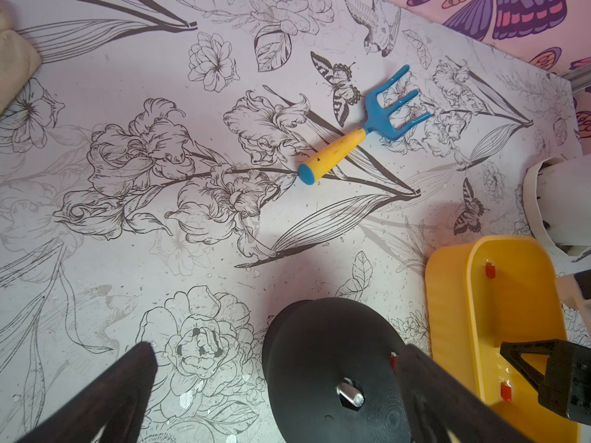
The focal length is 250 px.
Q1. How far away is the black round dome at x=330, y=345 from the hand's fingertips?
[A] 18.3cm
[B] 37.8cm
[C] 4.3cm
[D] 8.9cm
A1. D

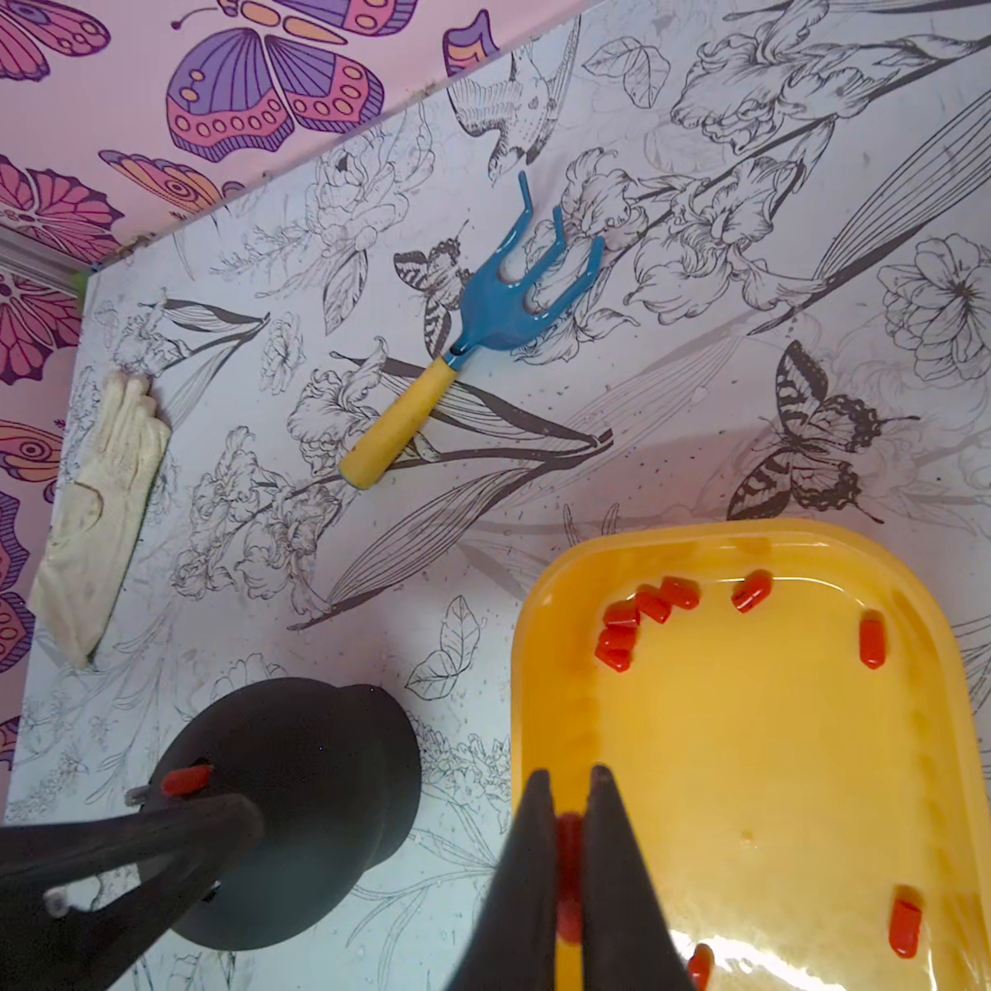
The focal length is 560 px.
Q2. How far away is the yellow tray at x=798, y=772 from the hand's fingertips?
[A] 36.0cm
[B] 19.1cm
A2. B

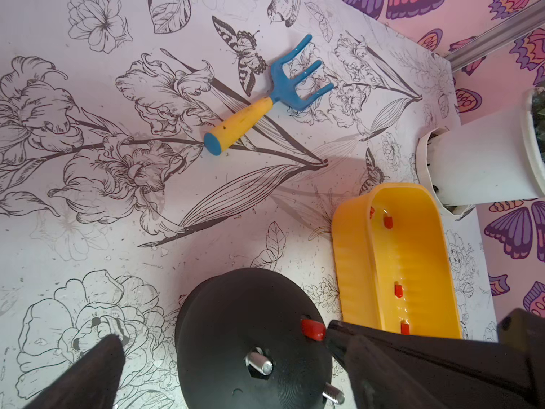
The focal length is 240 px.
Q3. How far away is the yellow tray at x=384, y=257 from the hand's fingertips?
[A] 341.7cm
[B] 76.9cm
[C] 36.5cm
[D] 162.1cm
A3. C

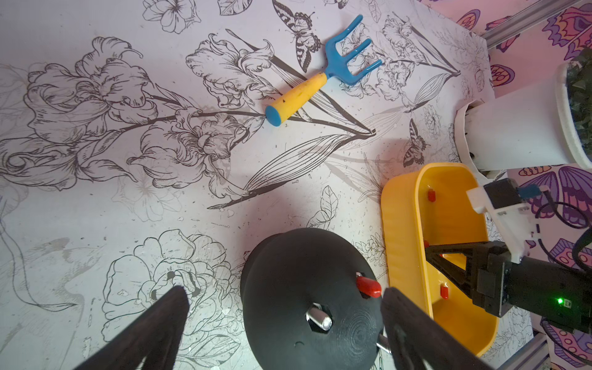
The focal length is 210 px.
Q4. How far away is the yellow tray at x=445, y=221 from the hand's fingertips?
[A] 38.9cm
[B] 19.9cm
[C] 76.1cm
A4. A

